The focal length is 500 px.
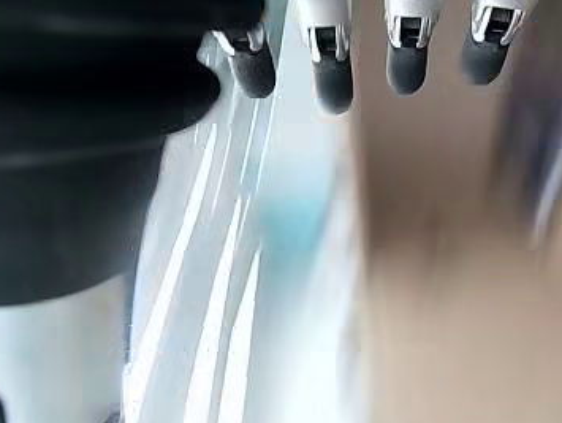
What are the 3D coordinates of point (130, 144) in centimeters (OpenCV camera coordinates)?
(-1.7, -0.8, 6.0)

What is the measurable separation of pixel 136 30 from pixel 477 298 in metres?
0.715

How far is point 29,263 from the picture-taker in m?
0.069

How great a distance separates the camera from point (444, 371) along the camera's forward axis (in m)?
0.635

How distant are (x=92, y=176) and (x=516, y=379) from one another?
0.685 metres

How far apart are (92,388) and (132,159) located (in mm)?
163

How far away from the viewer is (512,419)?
23.69 inches

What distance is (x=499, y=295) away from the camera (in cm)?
69.3

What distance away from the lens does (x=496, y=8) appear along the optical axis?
0.145 meters

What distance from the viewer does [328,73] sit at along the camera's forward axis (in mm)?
170

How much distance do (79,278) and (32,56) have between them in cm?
3.7

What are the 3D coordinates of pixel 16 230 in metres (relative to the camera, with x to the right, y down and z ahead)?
(-0.033, 0.002, 0.065)

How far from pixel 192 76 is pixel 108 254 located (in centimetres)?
3.3

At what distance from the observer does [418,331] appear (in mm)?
667

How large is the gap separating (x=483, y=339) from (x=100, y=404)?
1.873ft

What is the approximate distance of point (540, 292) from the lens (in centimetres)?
69.2

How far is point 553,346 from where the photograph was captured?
2.132 ft

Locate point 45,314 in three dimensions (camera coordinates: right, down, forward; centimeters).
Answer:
(-7.4, 3.2, 16.4)
